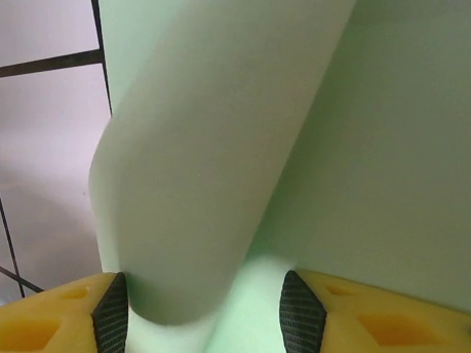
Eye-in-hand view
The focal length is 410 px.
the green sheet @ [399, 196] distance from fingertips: 47 millimetres
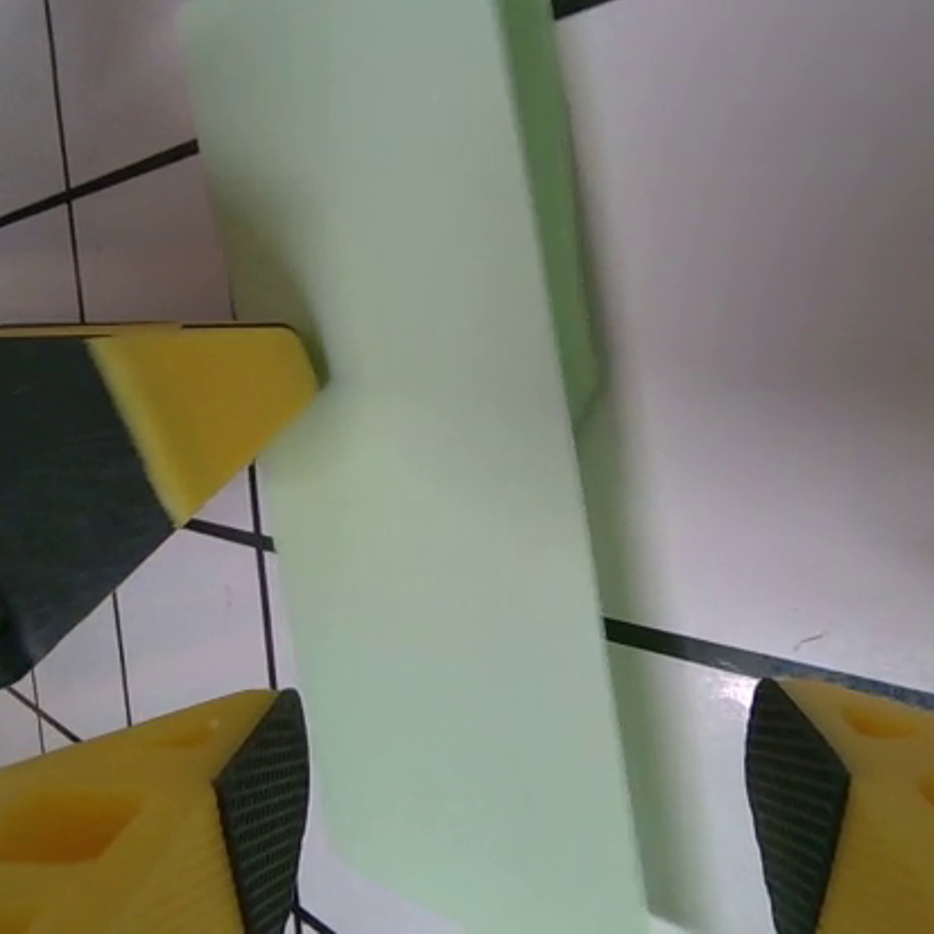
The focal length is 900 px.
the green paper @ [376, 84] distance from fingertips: 128 millimetres
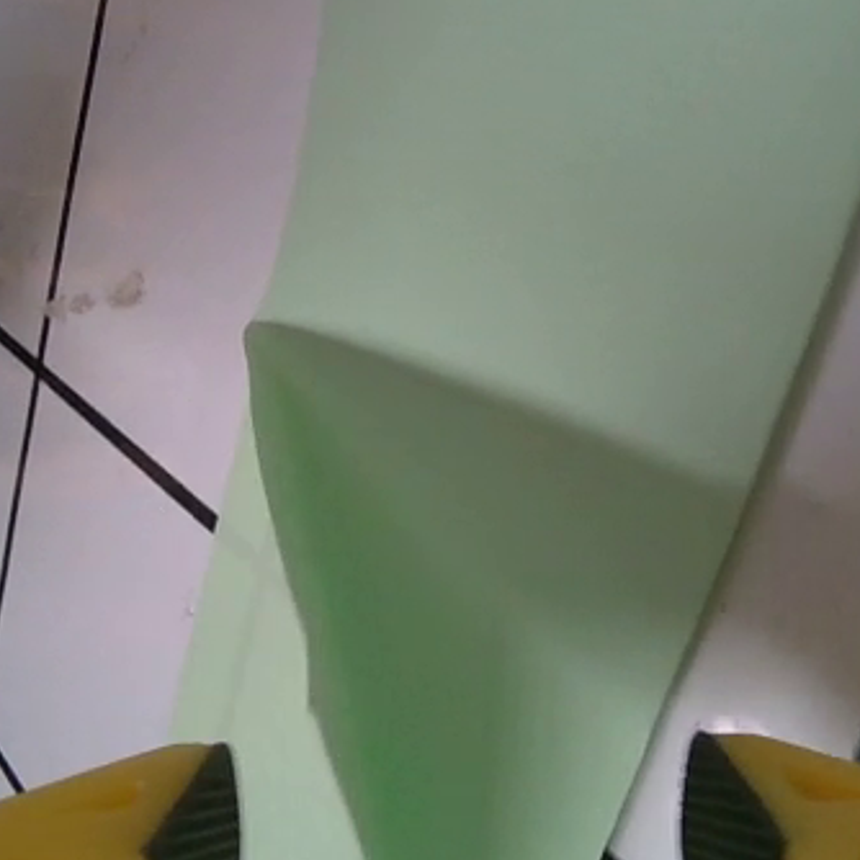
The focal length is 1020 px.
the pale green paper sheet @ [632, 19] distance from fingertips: 90 millimetres
